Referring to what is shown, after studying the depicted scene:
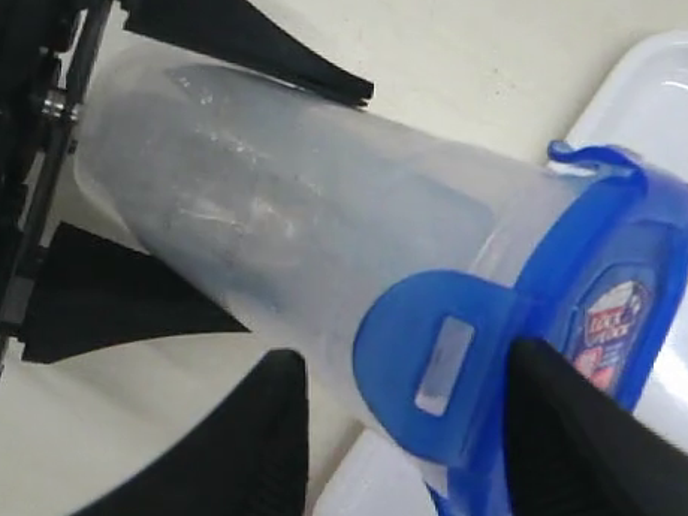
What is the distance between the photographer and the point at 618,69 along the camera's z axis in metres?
0.28

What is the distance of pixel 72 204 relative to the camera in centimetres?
28.5

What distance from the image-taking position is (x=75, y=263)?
220mm

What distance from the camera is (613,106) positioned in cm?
28.5

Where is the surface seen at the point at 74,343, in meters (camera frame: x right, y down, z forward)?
(-0.077, 0.024, 0.217)

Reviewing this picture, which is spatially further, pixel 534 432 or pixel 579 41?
pixel 579 41

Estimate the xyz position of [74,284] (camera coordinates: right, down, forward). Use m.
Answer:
(-0.077, 0.007, 0.215)

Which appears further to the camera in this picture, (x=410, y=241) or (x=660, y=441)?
(x=410, y=241)

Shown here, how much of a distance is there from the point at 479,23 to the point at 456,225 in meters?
0.18

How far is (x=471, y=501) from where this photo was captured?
12.7cm

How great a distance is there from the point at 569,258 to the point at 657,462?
48 millimetres

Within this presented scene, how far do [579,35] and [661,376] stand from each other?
0.461 feet

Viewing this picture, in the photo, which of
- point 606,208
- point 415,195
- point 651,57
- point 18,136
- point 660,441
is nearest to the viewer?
point 660,441

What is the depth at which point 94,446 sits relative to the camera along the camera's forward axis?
29.3 centimetres

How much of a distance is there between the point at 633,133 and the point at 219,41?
0.587ft

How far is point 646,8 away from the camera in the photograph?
0.29 meters

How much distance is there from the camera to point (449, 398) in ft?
0.41

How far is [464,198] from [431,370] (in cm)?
3.4

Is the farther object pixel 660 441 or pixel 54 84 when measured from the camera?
pixel 54 84

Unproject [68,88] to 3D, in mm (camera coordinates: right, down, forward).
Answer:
(-68, -42, 186)

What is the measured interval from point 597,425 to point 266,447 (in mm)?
39

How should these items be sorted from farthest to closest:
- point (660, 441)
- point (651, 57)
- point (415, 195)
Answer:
1. point (651, 57)
2. point (415, 195)
3. point (660, 441)

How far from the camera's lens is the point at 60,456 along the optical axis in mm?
293
